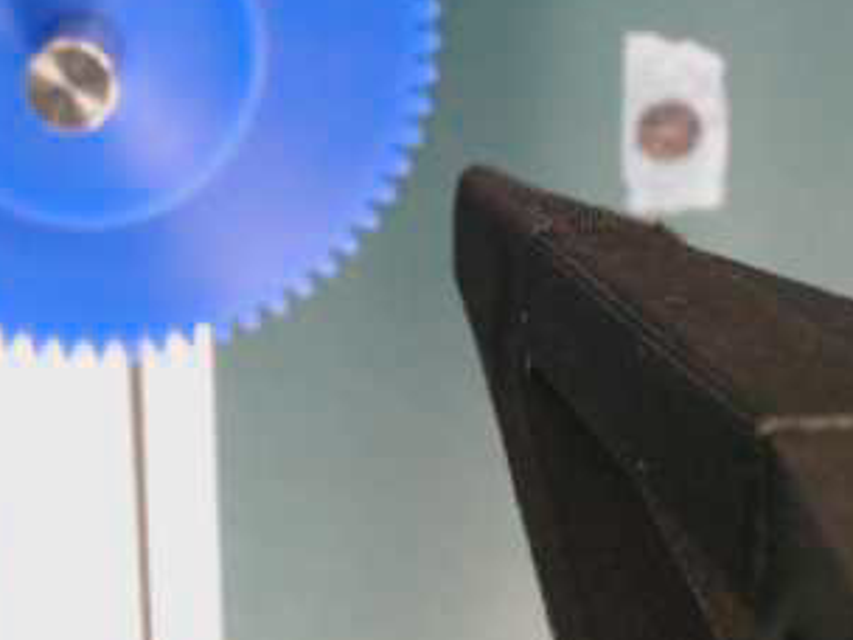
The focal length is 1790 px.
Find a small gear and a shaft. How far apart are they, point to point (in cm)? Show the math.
Small gear: pixel (88, 18), depth ≈ 24.8 cm
Shaft: pixel (71, 80), depth ≈ 23.4 cm
Gap across the image ≈ 0.9 cm
Depth gap = 24.8 - 23.4 = 1.4 cm
Straight-line distance = √(gap across the image² + depth gap²) = √(0.9² + 1.4²) = 1.7 cm
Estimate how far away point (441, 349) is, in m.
0.330
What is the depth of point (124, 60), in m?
0.252
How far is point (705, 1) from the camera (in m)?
0.312
